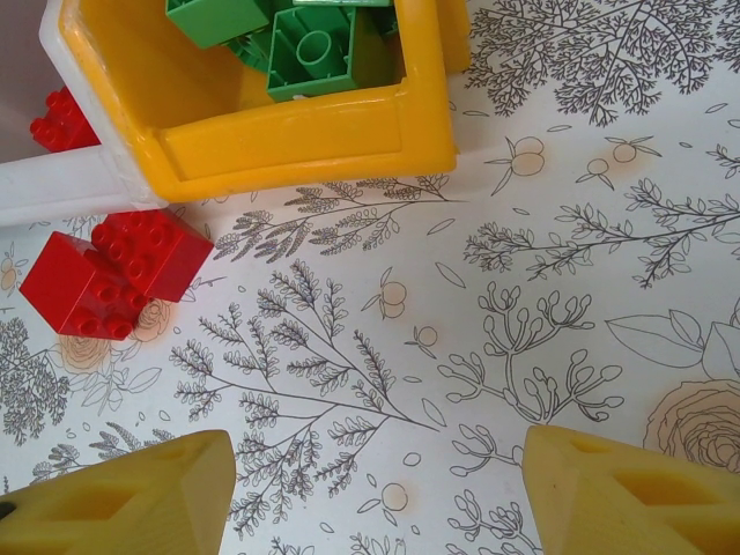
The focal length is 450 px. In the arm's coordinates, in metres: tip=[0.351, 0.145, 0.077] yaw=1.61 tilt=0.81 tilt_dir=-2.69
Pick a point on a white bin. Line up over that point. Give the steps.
White bin: pixel (59, 191)
Going straight down, the gripper lands at: (451, 432)
Error right in the picture: about -0.157 m
Error up in the picture: about 0.101 m
Picture right, in the arm's axes = (cos(yaw), sin(yaw)) = (cos(1.61), sin(1.61)) = (-0.039, 0.999)
Picture up, in the arm's axes = (-sin(yaw), cos(yaw)) = (-0.999, -0.039)
Move = error right * picture right + error up * picture up = -0.157 * (-0.039, 0.999) + 0.101 * (-0.999, -0.039) = (-0.095, -0.161) m
New position = tip + move = (0.351, 0.145) + (-0.095, -0.161) = (0.256, -0.016) m
Length of the move = sqrt((-0.095)^2 + (-0.161)^2) = 0.187 m
Lined up before moving (within 0.02 m)? 0.187 >= 0.02, so no
